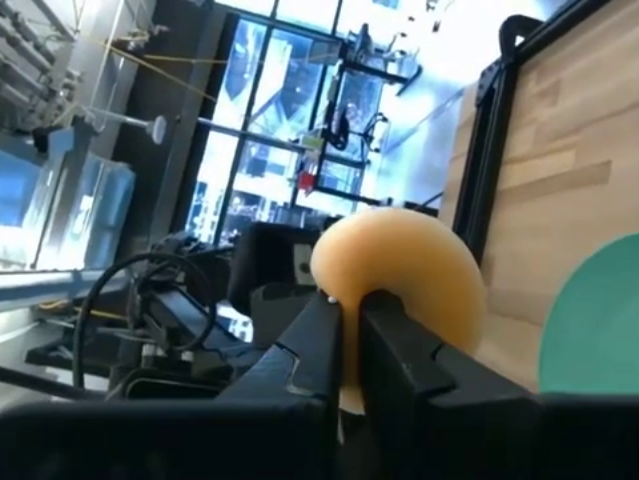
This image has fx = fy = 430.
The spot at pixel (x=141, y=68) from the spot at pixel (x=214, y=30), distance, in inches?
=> Approximately 32.1 inches.
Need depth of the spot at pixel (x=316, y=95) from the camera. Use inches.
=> Approximately 168.9 inches.
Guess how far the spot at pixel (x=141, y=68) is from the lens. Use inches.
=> Approximately 165.7 inches.
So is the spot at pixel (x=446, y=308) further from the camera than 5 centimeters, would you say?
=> Yes.
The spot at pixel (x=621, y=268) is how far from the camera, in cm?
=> Approximately 33.9 centimeters.
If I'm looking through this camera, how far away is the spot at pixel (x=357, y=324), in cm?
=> Approximately 9.9 centimeters.
